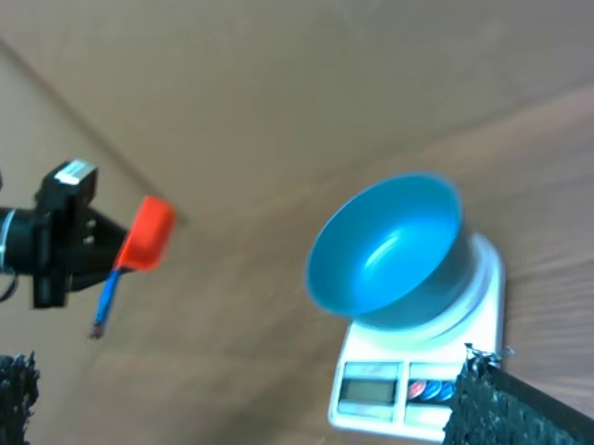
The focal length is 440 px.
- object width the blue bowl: 16.3 centimetres
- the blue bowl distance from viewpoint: 46.6 centimetres
